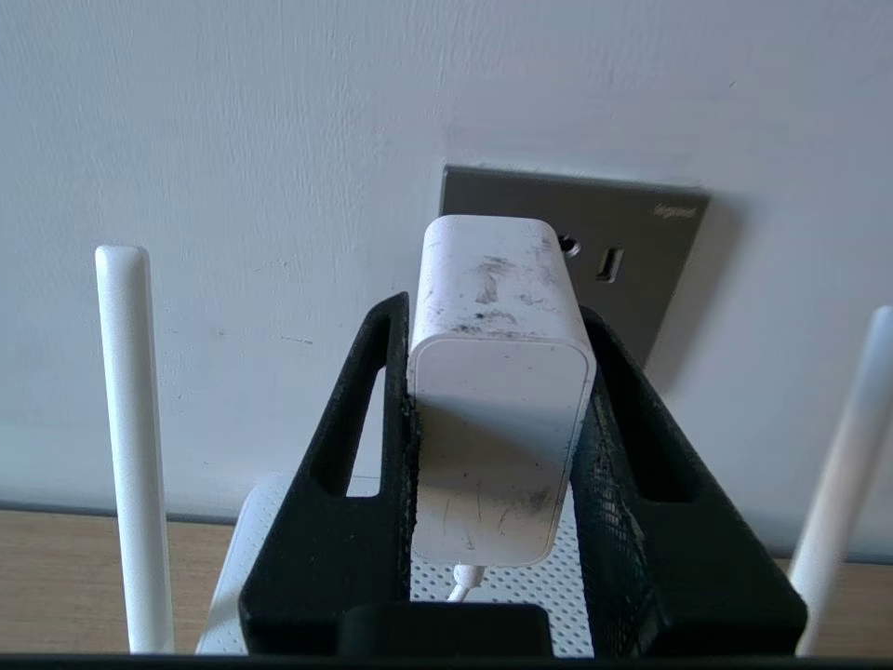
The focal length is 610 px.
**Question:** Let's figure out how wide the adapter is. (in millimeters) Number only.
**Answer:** 28

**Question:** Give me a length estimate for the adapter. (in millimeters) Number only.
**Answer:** 70

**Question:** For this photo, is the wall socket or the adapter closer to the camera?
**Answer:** adapter

